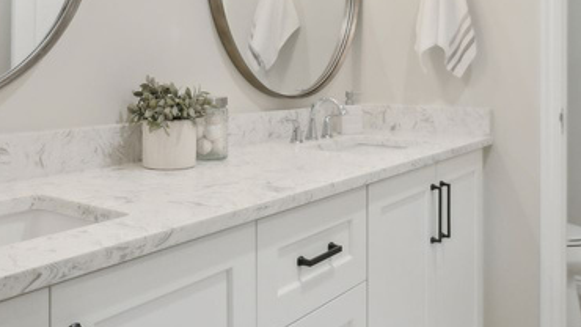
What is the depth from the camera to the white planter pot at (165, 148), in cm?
164.9
